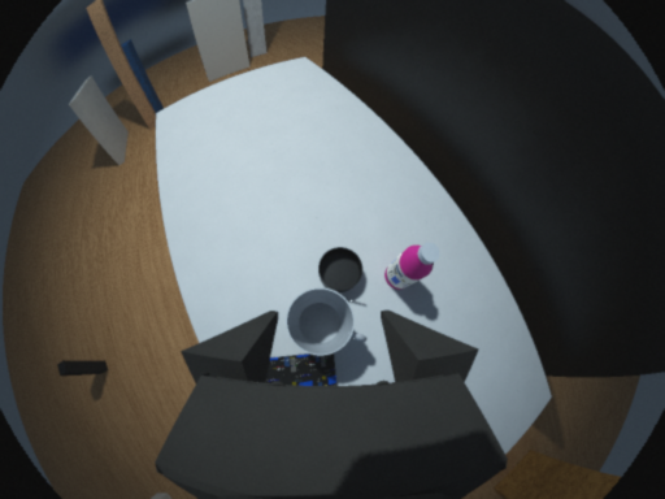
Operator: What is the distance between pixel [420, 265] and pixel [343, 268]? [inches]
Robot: 6.2 inches
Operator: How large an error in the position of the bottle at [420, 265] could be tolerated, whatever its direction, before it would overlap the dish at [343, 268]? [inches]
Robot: 2.0 inches
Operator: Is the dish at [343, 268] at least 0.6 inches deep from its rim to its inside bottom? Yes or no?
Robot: yes
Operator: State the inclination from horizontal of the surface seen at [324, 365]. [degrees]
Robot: 34°
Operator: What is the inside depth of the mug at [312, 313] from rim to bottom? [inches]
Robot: 4.3 inches
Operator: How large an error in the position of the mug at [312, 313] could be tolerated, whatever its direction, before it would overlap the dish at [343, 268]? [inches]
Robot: 0.8 inches
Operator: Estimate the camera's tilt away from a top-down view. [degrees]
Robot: 20°
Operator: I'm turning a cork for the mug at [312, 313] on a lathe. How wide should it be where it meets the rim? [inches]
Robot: 3.5 inches
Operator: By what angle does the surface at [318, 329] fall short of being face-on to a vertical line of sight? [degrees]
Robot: 0°
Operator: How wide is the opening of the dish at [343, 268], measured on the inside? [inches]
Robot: 3.0 inches
